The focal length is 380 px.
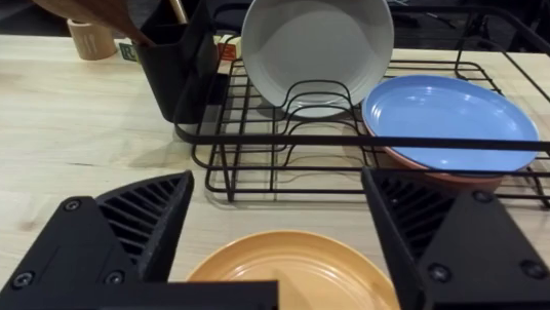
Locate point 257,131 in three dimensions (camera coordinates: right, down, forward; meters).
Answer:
(-0.022, -0.028, 0.459)

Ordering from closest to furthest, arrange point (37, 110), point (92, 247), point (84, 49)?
point (92, 247)
point (37, 110)
point (84, 49)

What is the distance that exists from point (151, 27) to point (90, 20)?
0.354 feet

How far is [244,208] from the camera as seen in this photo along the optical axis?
14.62 inches

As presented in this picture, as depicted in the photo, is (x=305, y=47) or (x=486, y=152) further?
(x=305, y=47)

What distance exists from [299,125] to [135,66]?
0.978 ft

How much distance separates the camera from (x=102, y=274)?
114 millimetres

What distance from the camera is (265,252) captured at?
322 millimetres

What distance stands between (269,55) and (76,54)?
0.363m

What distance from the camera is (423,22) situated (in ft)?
9.834

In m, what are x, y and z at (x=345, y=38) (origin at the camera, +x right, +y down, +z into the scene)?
(0.084, -0.140, 0.444)

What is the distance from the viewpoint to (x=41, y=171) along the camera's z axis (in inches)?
16.01

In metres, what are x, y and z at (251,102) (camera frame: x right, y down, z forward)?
(-0.031, -0.072, 0.506)

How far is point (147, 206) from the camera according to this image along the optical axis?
156mm

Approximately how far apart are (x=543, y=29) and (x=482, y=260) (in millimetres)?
2508

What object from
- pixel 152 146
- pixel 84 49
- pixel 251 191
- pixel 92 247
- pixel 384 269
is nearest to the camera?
pixel 92 247

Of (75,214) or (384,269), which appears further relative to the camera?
(384,269)

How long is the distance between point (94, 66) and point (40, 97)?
0.100 m

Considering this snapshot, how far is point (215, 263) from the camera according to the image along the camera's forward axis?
0.305 meters

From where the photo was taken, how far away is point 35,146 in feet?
1.434

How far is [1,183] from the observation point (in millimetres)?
393

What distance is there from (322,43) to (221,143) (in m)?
0.215

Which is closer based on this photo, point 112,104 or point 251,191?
point 251,191
